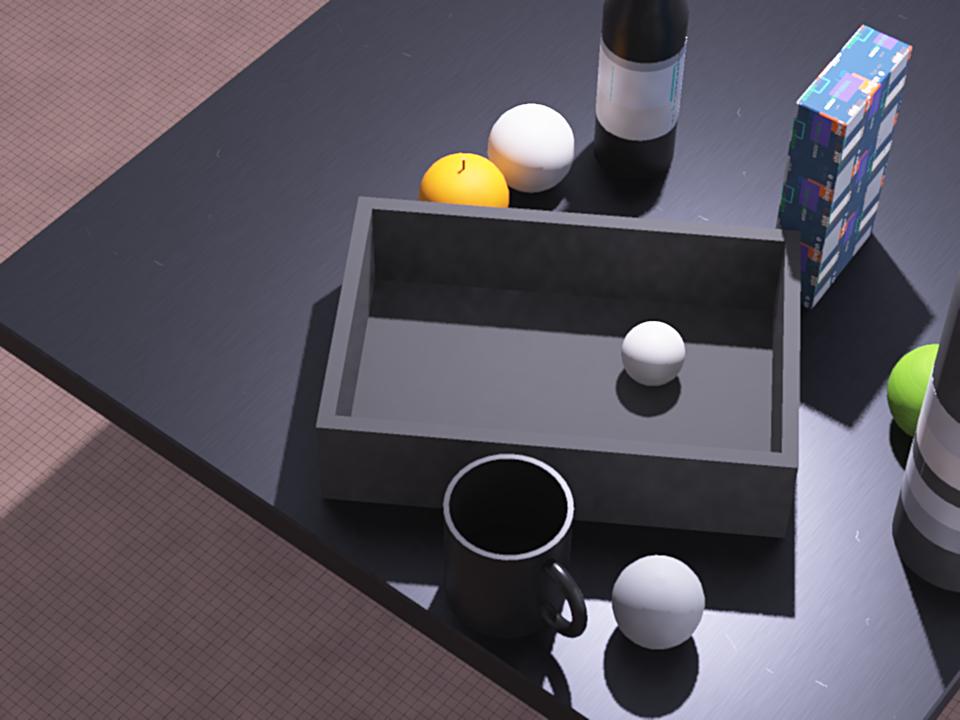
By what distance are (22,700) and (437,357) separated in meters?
0.73

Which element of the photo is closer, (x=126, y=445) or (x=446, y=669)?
(x=446, y=669)

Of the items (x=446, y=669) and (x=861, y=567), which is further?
(x=446, y=669)

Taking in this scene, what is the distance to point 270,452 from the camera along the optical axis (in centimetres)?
145.4

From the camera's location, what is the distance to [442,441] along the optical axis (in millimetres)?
1372

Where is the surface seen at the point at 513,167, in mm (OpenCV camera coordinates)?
(24, -137, 1568)

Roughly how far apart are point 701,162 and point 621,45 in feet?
0.47

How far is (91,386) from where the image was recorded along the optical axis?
1490mm

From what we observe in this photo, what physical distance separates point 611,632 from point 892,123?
405 mm

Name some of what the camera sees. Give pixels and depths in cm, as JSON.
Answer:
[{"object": "box", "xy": [841, 156], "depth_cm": 142.3}]

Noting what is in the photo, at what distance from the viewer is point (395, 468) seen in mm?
1398

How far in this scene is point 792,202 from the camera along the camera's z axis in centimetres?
147.7

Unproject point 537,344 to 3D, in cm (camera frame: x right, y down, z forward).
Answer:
(3.9, -1.1, 151.2)

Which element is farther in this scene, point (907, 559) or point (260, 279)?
point (260, 279)

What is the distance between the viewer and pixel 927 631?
4.495ft

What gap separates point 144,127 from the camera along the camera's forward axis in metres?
2.50

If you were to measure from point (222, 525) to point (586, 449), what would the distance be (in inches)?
33.78

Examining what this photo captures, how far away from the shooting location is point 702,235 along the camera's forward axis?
1.48m
